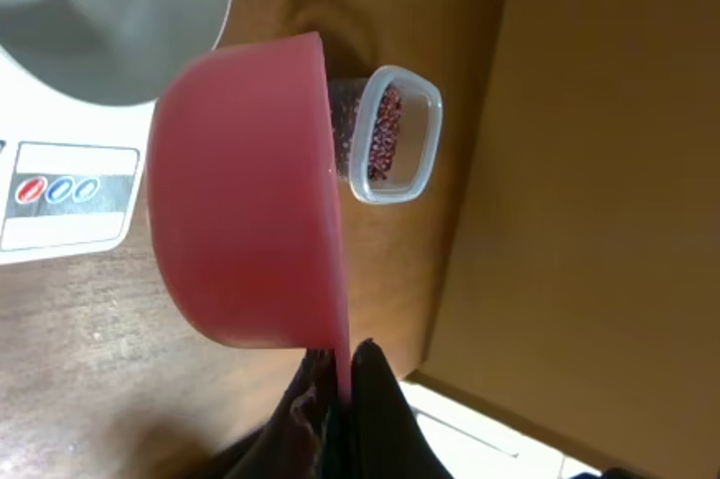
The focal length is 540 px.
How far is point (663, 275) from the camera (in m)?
0.78
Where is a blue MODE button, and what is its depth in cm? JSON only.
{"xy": [88, 185], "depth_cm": 28.2}
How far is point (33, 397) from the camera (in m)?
0.30
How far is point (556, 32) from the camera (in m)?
0.88
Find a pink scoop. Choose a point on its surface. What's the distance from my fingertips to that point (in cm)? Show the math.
Where the fingertips would meet: at (350, 372), depth ~ 9.5 cm
Pink scoop: at (243, 163), depth ~ 8.4 cm
Forward = object depth - fingertip depth = 8.4 - 9.5 = -1.1 cm
Right of the fingertips ~ -1.7 cm
Down from the fingertips ~ -3.7 cm
Straight-line distance = sqrt(forward**2 + right**2 + down**2) = sqrt((-1.1)**2 + (-1.7)**2 + (-3.7)**2) = 4.2 cm
